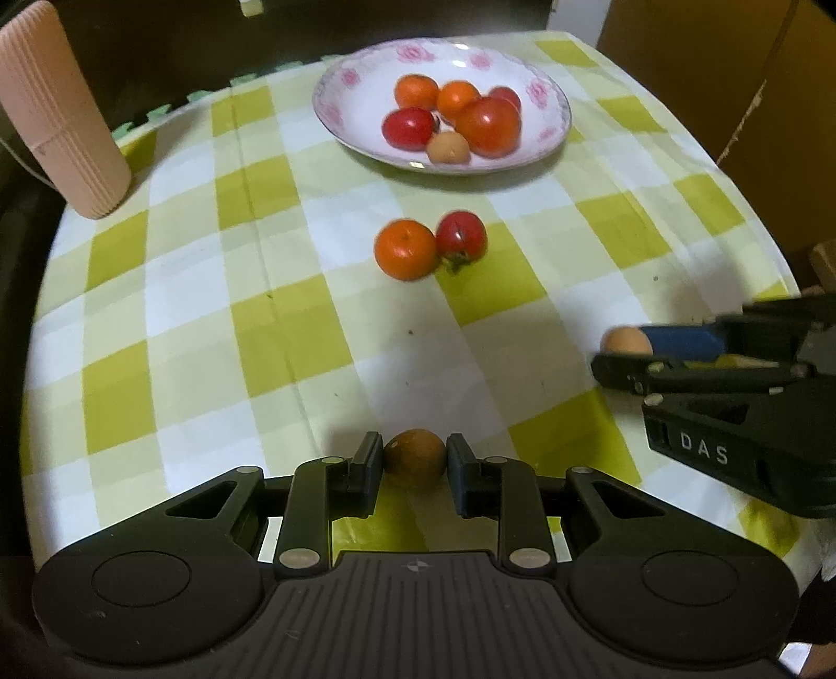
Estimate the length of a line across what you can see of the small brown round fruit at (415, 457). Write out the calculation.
Physical span: about 2.3 cm
Opposite edges: (415, 429), (415, 488)
Span in the image = 488 - 429 = 59 px
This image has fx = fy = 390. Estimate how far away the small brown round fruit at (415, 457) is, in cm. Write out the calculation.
Distance = focal length * physical span / span in the image = 390 * 2.3 / 59 = 15.2 cm
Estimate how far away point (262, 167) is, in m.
0.233
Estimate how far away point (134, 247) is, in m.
0.205
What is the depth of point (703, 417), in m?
0.099
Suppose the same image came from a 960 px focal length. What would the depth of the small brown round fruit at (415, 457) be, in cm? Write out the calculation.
Distance = focal length * physical span / span in the image = 960 * 2.3 / 59 = 37.4 cm
